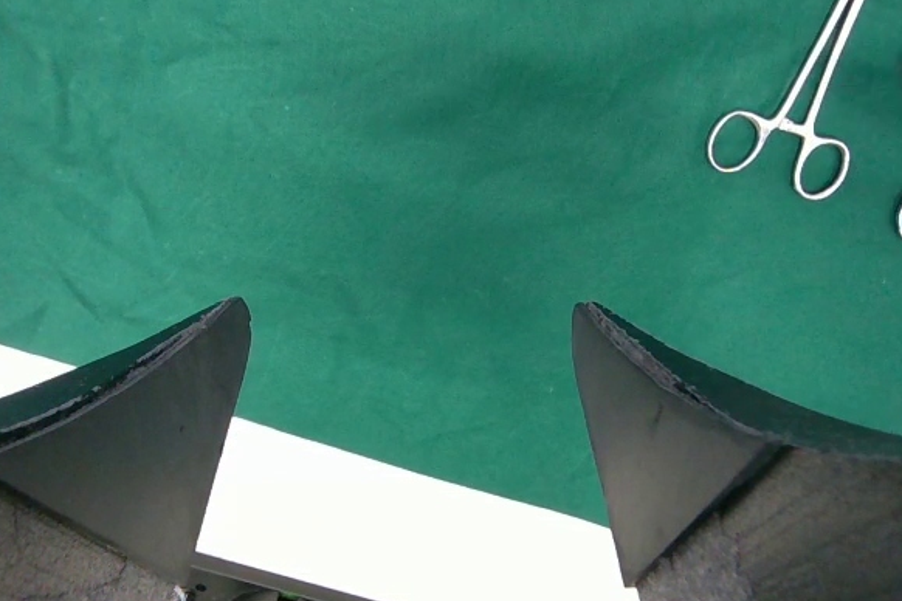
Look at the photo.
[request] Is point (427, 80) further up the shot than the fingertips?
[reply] Yes
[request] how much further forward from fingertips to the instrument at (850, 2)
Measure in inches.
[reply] 6.4 in
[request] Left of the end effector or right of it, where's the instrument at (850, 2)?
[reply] Right
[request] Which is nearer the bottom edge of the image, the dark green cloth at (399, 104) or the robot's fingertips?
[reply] The robot's fingertips
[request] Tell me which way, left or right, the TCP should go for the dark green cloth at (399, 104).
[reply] Left
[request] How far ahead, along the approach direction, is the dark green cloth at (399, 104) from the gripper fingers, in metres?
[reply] 0.138 m
